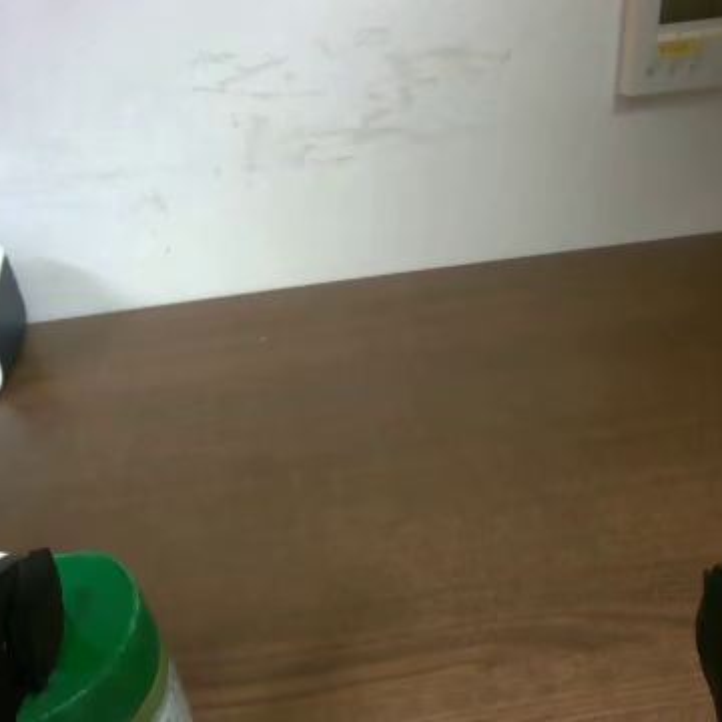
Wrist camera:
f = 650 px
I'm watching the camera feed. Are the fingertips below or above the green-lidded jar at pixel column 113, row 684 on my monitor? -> above
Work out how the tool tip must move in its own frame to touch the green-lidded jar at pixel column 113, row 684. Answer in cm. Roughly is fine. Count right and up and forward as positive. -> [-7, -9, 6]
